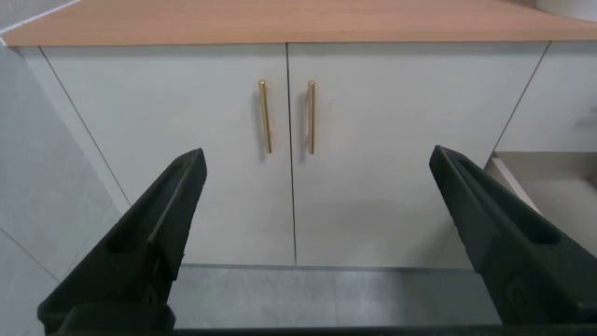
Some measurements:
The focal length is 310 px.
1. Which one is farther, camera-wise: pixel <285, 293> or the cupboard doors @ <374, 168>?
Pixel <285, 293>.
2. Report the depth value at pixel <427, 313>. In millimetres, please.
902 millimetres.
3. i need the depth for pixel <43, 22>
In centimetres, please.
47.7 centimetres.
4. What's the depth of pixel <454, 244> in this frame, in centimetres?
81.1 centimetres.
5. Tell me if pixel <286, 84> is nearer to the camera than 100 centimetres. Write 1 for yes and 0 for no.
1
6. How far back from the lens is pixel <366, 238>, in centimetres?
79.8 centimetres.
